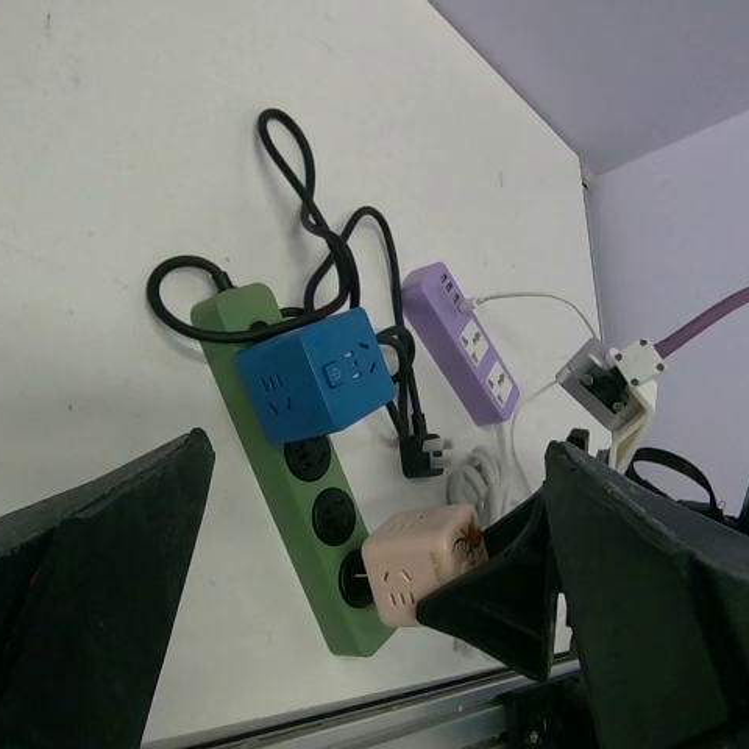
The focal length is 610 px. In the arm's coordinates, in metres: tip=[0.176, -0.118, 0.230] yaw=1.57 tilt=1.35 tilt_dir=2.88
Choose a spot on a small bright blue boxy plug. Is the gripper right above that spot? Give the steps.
Small bright blue boxy plug: pixel (317, 378)
Going straight down, the gripper lands at: (26, 516)
Error right in the image ≈ 0.095 m
Error up in the image ≈ 0.076 m
Image right, in the arm's axes = (cos(yaw), sin(yaw)) = (cos(1.57), sin(1.57)) = (0.001, 1.000)
Image up, in the arm's axes = (-sin(yaw), cos(yaw)) = (-1.000, 0.001)
Move = error right · image right + error up · image up = 0.095 · (0.001, 1.000) + 0.076 · (-1.000, 0.001) = (-0.076, 0.095) m
Goal = tip + move = (0.176, -0.118) + (-0.076, 0.095) = (0.100, -0.023) m
Distance to move = √((-0.076)² + 0.095²) = 0.122 m
Lined up (within 0.02 m)? 0.122 ≥ 0.02, so no
